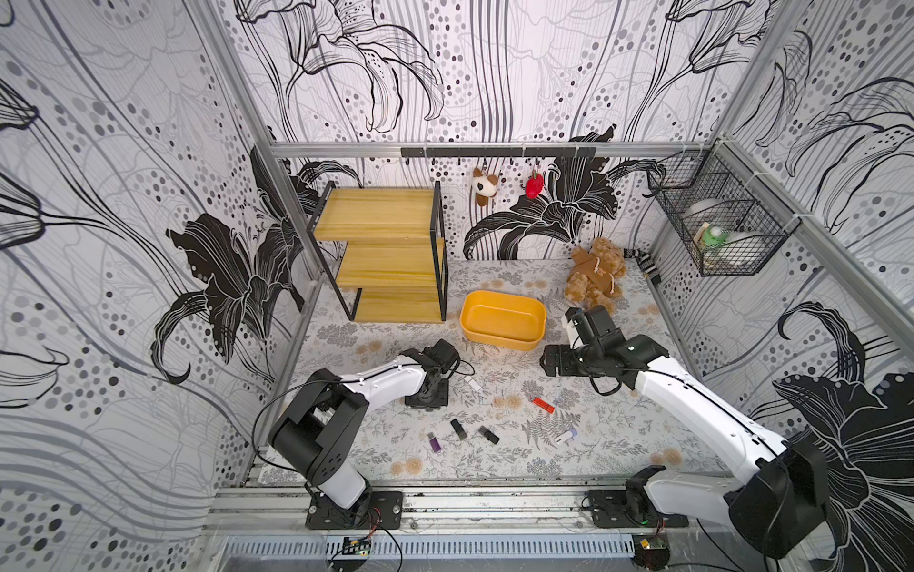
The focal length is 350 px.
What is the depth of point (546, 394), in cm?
92.1
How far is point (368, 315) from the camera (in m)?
1.082
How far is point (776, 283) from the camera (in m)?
0.773
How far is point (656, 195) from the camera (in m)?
1.092
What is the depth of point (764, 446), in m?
0.422
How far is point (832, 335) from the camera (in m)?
0.646
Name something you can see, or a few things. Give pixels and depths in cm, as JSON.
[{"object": "black usb flash drive", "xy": [461, 432], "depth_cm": 85.9}, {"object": "dark brown usb flash drive", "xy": [494, 439], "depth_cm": 85.0}, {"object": "red usb flash drive", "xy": [540, 402], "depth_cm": 91.2}, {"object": "white lilac usb flash drive", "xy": [571, 433], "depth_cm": 85.0}, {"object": "purple usb flash drive", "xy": [435, 444], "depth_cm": 84.5}, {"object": "black power connector box", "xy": [654, 550], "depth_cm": 72.7}]
